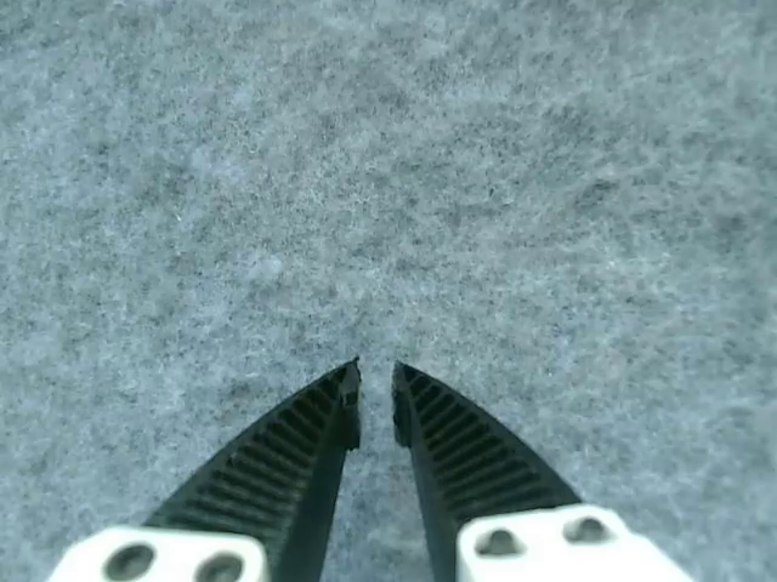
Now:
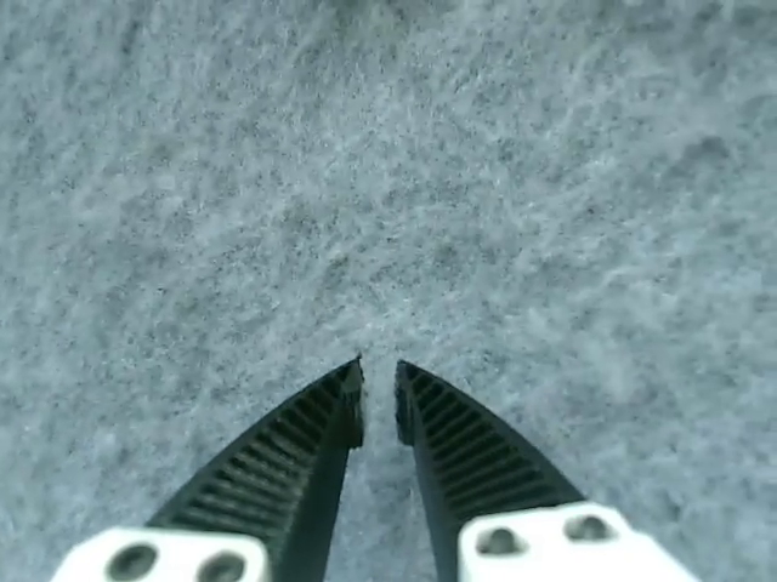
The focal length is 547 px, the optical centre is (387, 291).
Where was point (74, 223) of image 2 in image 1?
[312, 26]
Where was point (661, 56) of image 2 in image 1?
out of view
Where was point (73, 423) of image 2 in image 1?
[233, 234]
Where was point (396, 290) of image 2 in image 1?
[655, 239]
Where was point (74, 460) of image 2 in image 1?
[221, 270]
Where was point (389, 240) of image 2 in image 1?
[671, 184]
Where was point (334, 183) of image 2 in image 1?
[633, 98]
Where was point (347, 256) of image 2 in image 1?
[614, 182]
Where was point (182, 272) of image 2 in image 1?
[416, 126]
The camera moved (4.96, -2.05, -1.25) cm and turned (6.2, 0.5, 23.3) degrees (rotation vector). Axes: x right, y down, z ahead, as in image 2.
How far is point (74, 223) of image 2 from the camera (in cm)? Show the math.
Same point in image 1: (312, 26)
Lens distortion: small
With the camera's turn undone = (312, 26) rotated by (-6.2, -0.5, -23.3) degrees = (227, 143)
Shift in x = 227 - 74 = 153 px
Pixels from centre = 227 - 387 = -160 px
Depth = (focal length * move right - pixels from centre * move ahead) / shift = (547 * 4.96 - (-160) * (-1.25)) / 153 = (2713.12 - 200) / 153 = 2513.12 / 153 = 16.4 cm
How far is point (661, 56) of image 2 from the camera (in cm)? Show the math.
Same point in image 1: out of view, so can't triangulate
Depth by eye ≈ 12.2 cm
